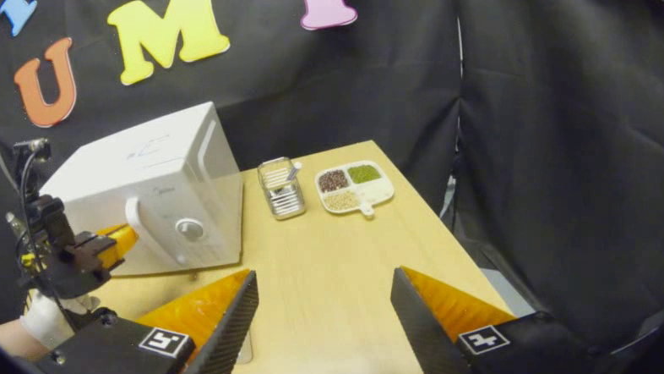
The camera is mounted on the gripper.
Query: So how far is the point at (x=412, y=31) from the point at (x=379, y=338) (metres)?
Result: ~0.881 m.
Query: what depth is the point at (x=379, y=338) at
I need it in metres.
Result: ~0.323 m.
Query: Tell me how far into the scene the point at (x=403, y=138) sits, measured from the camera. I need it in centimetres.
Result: ~89.9 cm.
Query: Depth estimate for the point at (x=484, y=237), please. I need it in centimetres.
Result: ~101.1 cm.
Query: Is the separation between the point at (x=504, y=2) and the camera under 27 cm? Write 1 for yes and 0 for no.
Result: 0
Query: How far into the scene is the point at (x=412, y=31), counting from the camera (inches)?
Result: ~26.7 in.
